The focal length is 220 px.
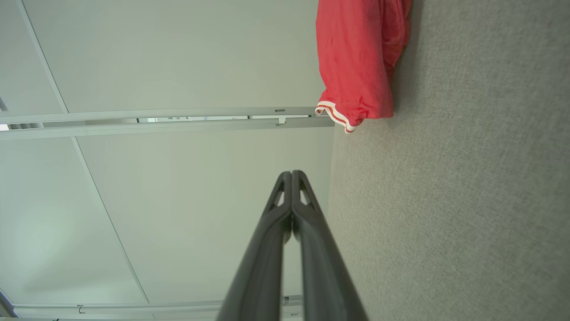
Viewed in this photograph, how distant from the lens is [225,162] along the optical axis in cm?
82.6

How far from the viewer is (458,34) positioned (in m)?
0.156

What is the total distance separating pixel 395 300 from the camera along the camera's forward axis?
25.5cm

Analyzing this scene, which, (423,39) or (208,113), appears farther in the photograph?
(208,113)

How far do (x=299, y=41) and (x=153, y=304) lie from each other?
4.504ft

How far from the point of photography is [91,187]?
810 mm

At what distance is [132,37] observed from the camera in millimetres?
657

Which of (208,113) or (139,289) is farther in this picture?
(139,289)

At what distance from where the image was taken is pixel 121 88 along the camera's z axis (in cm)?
71.4

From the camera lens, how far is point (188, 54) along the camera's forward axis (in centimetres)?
69.1

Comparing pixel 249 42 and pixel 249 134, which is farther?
pixel 249 134

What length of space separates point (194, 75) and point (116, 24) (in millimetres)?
258

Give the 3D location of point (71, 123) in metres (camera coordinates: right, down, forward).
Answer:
(-0.726, -0.120, 0.727)

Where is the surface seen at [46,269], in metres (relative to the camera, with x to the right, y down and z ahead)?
(-1.085, 0.512, 0.942)

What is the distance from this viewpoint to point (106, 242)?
0.907 m

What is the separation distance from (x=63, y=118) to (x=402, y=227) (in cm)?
102.6

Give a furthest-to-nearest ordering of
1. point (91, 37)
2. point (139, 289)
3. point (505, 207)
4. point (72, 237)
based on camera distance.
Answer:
point (139, 289)
point (72, 237)
point (91, 37)
point (505, 207)

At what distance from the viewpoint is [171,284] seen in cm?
104.0

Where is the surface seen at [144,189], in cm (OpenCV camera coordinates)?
(-53.5, 11.9, 83.8)

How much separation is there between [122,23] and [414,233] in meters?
0.888

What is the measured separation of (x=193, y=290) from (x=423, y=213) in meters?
1.197

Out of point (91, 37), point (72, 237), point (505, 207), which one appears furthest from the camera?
point (72, 237)

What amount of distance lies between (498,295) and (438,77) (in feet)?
0.544
